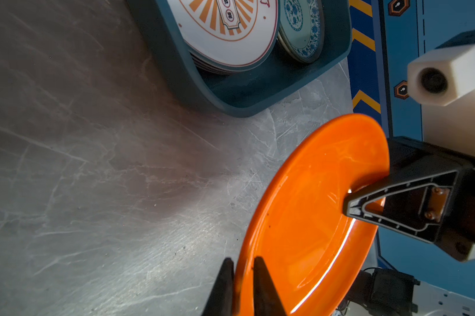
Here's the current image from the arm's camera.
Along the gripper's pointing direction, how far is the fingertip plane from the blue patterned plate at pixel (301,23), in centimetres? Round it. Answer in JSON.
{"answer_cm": 33}

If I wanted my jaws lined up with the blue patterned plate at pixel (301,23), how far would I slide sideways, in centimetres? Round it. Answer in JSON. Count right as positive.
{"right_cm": 10}

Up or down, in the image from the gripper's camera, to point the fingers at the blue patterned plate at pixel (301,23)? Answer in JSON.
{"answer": "up"}

